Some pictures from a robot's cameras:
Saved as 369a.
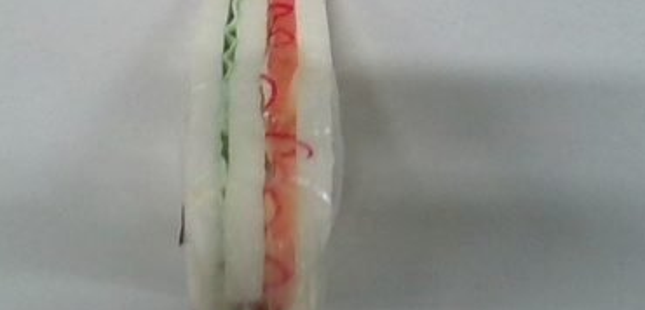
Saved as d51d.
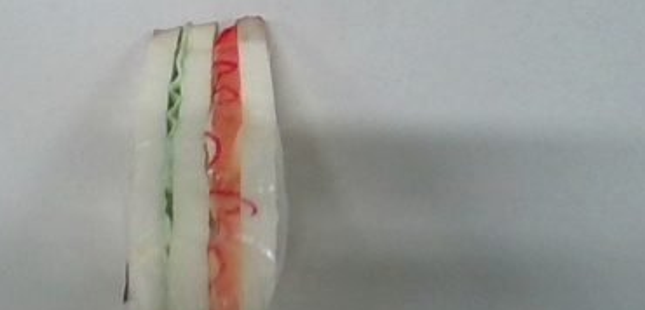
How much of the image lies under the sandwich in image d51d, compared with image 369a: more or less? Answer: less
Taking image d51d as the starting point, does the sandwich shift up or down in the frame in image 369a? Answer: up
